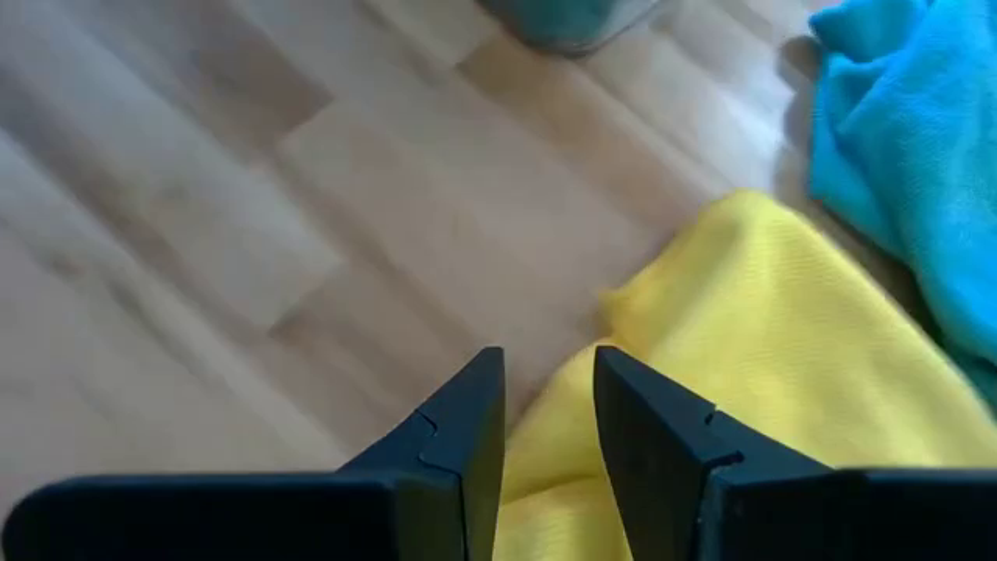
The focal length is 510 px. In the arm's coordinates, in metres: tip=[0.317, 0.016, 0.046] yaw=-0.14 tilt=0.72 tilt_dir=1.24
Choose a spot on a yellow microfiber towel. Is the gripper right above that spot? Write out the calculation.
Yellow microfiber towel: pixel (746, 359)
Where the gripper would land: (506, 401)
Gap right in the image ≈ 0.074 m
Gap up in the image ≈ 0.013 m
Image right, in the arm's axes = (cos(yaw), sin(yaw)) = (cos(-0.14), sin(-0.14)) = (0.990, -0.140)
Image up, in the arm's axes = (-sin(yaw), cos(yaw)) = (0.140, 0.990)
Move = gap right × image right + gap up × image up = 0.074 × (0.990, -0.140) + 0.013 × (0.140, 0.990) = (0.075, 0.003) m
Target = tip + move = (0.317, 0.016) + (0.075, 0.003) = (0.392, 0.019) m
Length of the move = √(0.075² + 0.003²) = 0.075 m
Lined up (within 0.02 m)? 0.075 ≥ 0.02, so no
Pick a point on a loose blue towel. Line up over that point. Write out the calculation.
Loose blue towel: pixel (912, 141)
Where the gripper would land: (506, 401)
Gap right in the image ≈ 0.159 m
Gap up in the image ≈ 0.104 m
Image right, in the arm's axes = (cos(yaw), sin(yaw)) = (cos(-0.14), sin(-0.14)) = (0.990, -0.140)
Image up, in the arm's axes = (-sin(yaw), cos(yaw)) = (0.140, 0.990)
Move = gap right × image right + gap up × image up = 0.159 × (0.990, -0.140) + 0.104 × (0.140, 0.990) = (0.172, 0.081) m
Target = tip + move = (0.317, 0.016) + (0.172, 0.081) = (0.489, 0.097) m
Length of the move = √(0.172² + 0.081²) = 0.190 m
Lined up before the move (within 0.02 m)? 0.190 ≥ 0.02, so no
